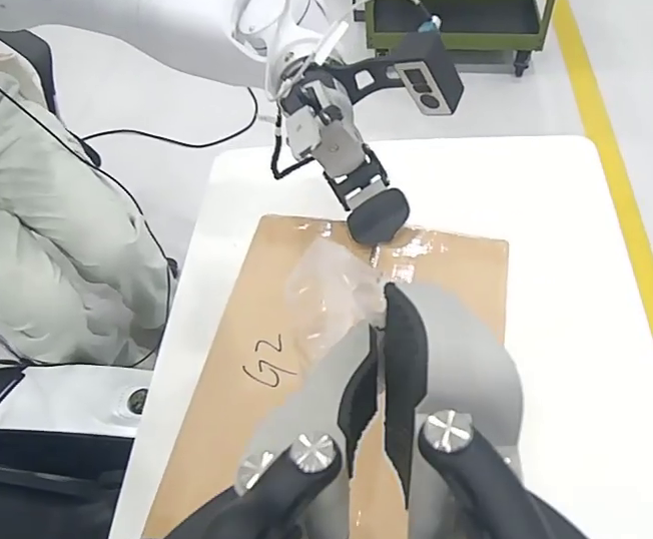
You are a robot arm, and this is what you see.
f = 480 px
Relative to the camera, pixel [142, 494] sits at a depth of 0.51 m.
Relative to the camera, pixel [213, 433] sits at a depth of 0.36 m.
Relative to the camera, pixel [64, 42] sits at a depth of 2.20 m.
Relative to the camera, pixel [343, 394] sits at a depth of 0.10 m.
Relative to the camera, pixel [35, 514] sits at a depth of 0.76 m.
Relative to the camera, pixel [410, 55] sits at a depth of 0.39 m.
